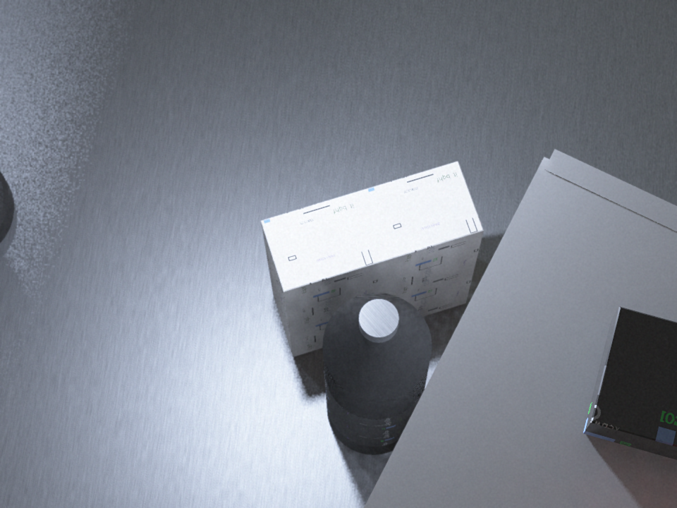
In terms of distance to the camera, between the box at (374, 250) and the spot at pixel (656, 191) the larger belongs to the spot at pixel (656, 191).
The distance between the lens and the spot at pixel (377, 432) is 4 ft.
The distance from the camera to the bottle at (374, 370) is 4 ft.
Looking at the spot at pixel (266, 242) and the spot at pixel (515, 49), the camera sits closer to the spot at pixel (266, 242).
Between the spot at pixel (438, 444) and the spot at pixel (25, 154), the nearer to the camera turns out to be the spot at pixel (438, 444).
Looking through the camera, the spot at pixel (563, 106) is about 5 ft away.
